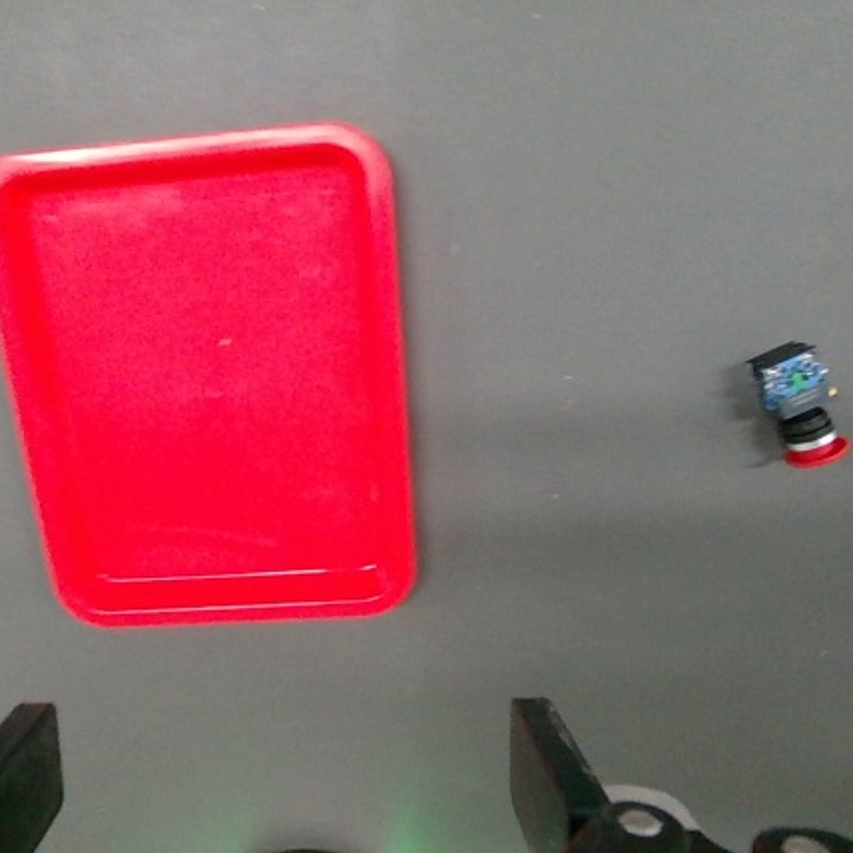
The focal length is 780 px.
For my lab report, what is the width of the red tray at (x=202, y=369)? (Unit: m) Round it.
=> approx. 0.27 m
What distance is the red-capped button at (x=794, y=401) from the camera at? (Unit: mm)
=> approx. 497 mm
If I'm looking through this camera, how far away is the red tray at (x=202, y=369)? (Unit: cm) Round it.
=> approx. 54 cm
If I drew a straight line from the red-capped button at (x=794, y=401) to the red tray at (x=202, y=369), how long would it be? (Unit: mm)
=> approx. 393 mm
